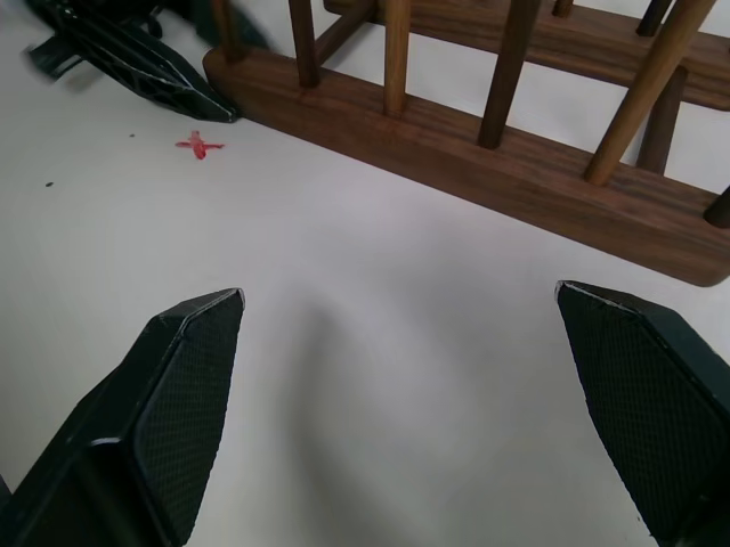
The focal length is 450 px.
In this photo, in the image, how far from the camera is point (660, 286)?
0.148m

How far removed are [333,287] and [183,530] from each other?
0.093m

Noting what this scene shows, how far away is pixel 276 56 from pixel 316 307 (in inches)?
4.61

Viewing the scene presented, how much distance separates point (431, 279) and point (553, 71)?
0.136 meters

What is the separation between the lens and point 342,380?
0.438 ft

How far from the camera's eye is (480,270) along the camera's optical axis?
0.153m

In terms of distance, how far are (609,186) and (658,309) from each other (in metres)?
0.090

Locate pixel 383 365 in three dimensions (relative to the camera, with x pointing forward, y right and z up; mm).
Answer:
(136, 7, -28)

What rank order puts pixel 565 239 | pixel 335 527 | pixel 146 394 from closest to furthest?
pixel 146 394, pixel 335 527, pixel 565 239

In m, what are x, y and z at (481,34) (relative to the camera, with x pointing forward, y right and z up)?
(0.224, 0.061, 0.120)

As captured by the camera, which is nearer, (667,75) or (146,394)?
(146,394)

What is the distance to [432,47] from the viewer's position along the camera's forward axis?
22.8cm

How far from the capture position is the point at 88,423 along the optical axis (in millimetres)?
57

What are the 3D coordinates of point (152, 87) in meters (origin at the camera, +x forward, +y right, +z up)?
(0.193, -0.090, 0.081)

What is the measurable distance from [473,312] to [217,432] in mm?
89

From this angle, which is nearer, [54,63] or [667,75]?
[667,75]

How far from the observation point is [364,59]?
0.222 meters

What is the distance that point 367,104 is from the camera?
17.6 cm

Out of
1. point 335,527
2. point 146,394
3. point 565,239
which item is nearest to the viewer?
point 146,394

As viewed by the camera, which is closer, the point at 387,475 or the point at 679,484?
the point at 679,484

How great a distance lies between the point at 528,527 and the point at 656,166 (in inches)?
5.23

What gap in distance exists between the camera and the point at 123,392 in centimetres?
6.1

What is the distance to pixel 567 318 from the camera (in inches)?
3.82
